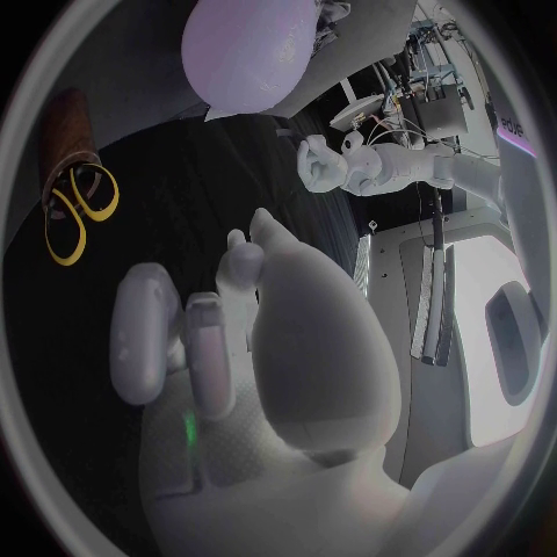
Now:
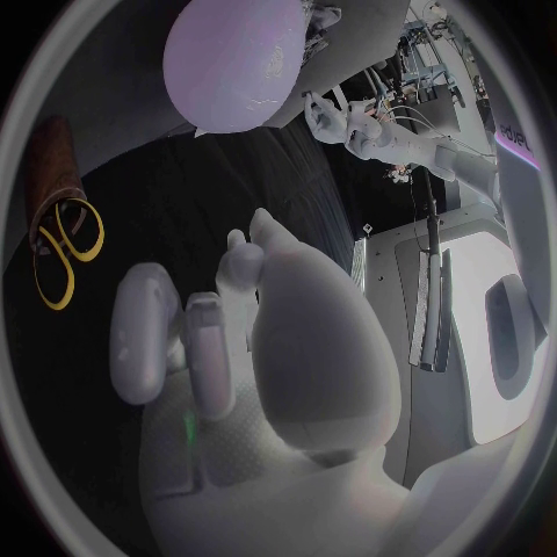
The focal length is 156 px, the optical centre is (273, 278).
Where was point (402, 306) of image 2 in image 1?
[404, 304]
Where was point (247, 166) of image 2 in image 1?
[254, 156]
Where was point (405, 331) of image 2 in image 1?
[407, 329]
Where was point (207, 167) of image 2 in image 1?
[214, 155]
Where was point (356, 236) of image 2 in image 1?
[361, 232]
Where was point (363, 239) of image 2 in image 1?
[368, 236]
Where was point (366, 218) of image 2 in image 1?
[371, 215]
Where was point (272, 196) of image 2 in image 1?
[278, 187]
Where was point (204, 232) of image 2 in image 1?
[211, 218]
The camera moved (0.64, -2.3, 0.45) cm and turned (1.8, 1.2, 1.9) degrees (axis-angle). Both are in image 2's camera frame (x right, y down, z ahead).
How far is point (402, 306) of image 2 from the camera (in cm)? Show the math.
Match in image 1: (404, 304)
Lens distortion: too large to triangulate
Depth ≈ 138.0 cm
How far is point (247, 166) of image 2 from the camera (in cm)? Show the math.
Match in image 1: (254, 156)
Lens distortion: too large to triangulate
Depth ≈ 91.5 cm
